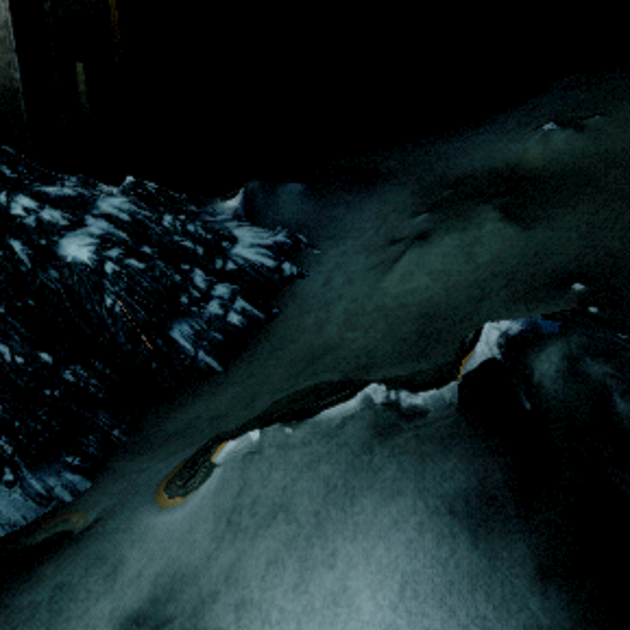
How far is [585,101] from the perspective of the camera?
8.33 feet

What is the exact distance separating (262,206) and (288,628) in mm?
1667

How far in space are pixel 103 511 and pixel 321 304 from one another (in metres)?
0.75

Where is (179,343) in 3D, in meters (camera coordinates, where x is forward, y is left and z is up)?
(2.04, 0.37, -0.07)

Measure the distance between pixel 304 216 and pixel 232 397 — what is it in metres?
0.82

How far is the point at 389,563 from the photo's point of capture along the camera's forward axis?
1048 mm

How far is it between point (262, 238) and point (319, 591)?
1425mm

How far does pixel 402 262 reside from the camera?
1.94 meters

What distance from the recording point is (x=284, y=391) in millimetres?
1741

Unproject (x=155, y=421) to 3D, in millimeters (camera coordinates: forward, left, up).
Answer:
(1953, 408, -268)

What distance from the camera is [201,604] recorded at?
121 cm

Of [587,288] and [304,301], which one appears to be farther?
[304,301]

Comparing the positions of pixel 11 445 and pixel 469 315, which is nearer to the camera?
pixel 469 315

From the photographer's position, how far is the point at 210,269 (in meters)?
2.20

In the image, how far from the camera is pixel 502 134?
264 cm

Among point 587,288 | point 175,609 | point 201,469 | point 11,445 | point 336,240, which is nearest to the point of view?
point 175,609

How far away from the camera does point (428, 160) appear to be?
270cm

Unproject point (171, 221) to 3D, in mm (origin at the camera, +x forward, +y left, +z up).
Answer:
(2273, 449, 311)

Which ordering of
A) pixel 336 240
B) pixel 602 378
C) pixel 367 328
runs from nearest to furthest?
pixel 602 378 → pixel 367 328 → pixel 336 240

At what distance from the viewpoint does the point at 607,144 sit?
212cm

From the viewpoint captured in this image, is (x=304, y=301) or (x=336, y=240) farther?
(x=336, y=240)

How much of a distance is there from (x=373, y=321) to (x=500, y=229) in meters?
0.44

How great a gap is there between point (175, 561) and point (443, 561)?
56cm
